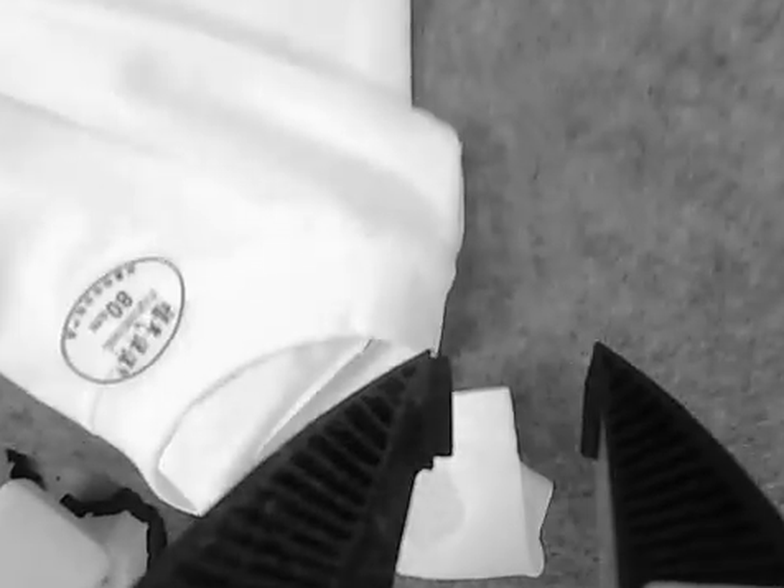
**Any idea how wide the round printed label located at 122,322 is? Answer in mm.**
26 millimeters

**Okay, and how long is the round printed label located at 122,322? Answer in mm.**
40 millimeters

